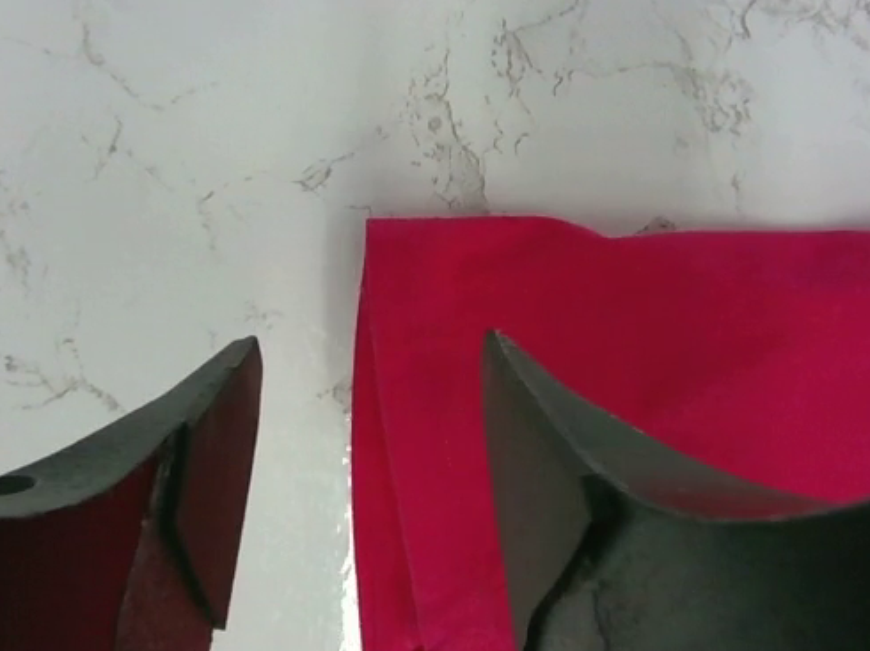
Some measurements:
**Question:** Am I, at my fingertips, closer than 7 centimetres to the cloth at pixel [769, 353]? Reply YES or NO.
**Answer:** NO

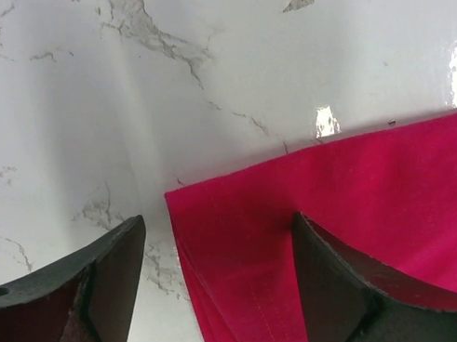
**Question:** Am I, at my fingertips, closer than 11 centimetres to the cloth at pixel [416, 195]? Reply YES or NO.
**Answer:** YES

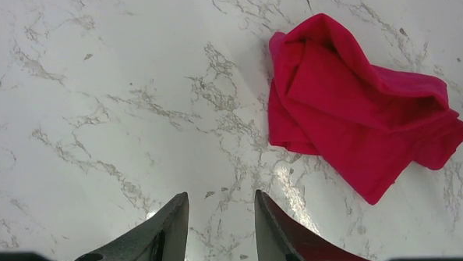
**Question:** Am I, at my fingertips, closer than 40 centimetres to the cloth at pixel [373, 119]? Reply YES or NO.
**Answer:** YES

